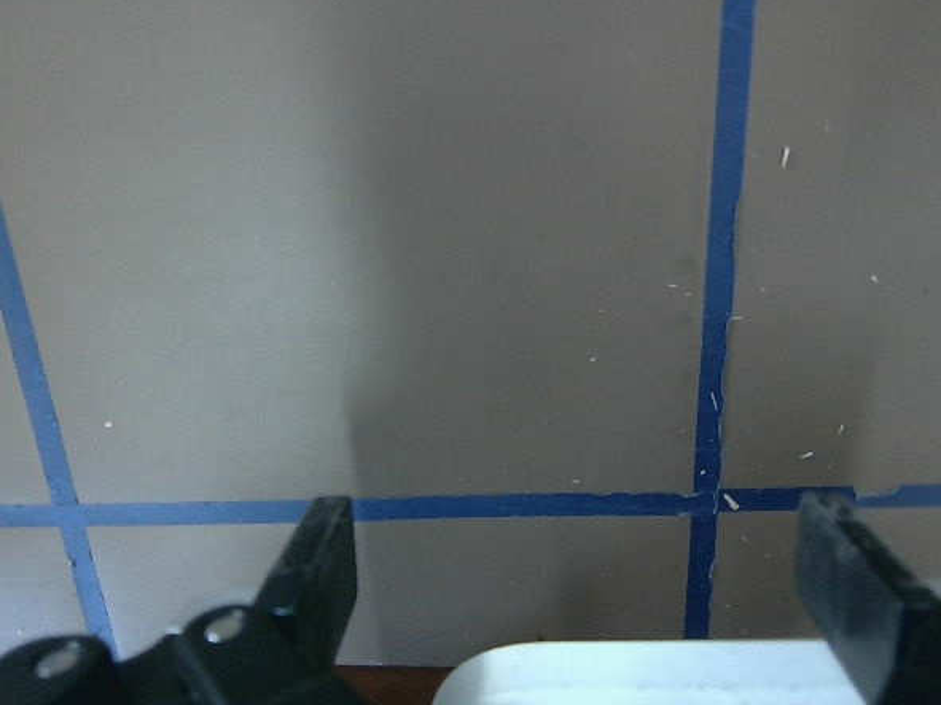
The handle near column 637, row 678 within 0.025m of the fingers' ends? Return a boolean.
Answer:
False
